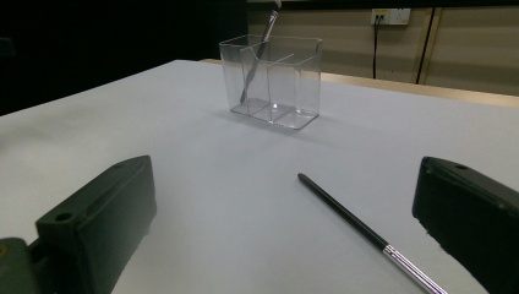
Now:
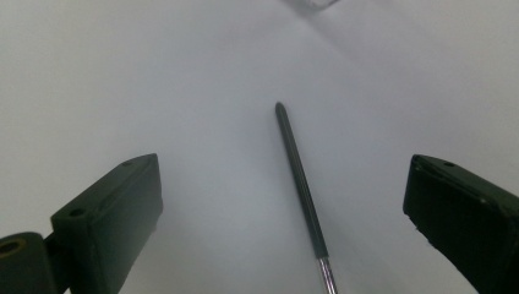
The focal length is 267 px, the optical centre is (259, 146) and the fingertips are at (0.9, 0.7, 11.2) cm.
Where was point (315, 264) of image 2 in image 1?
[380, 254]
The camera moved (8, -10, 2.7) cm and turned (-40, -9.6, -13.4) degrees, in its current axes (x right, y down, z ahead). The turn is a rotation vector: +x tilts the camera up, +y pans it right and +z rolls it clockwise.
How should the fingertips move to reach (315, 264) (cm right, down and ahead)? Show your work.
In image 1: (380, 254)
Lens distortion: small
Without the rotation = (380, 254) rotated by (40, 9.6, 13.4) degrees = (422, 94)
Disparity in y = 94 - 264 = -170 px
Pixels from centre = 94 - 146 = -52 px
Depth = (focal length * move down - pixels from centre * move ahead) / disparity = (267 * (-10) - (-52) * 2.7) / (-170) = (-2670 - (-140.4)) / (-170) = -2529.6 / (-170) = 14.9 cm
Right of the camera = (x - centre x) * depth / focal length = (315 - 259) * 14.9 / 267 = 3.1 cm
Down from the camera = (y - centre y) * depth / focal length = (264 - 146) * 14.9 / 267 = 6.6 cm
From the fingertips = (right, down, depth) - fingertips = (3.1, 6.6, 14.9) - (0.9, 0.7, 11.2) = (2.2, 5.9, 3.7) cm
Would closing now pinch that exact spot? no
